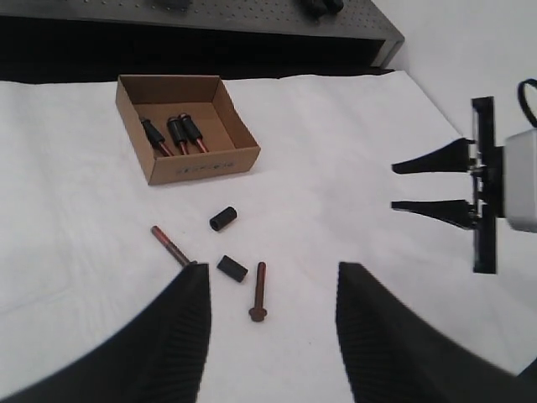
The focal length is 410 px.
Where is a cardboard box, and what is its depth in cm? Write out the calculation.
Position in the image: (155, 98)
Endpoints: (126, 131), (239, 116)
Apparent size = sqrt((239 - 126)**2 + (131 - 116)**2) = 114 px
Physical size ~ 16.1 cm
Depth = focal length * physical size / apparent size = 410 * 16.1 / 114 = 57.9 cm
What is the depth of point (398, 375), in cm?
7.1
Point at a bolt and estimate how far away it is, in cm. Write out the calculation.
Position in the image: (258, 312)
Endpoints: (257, 270), (257, 321)
Apparent size = 321 - 270 = 51 px
Physical size ~ 6.2 cm
Depth = focal length * physical size / apparent size = 410 * 6.2 / 51 = 49.8 cm
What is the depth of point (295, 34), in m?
0.800
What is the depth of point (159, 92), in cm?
60.4
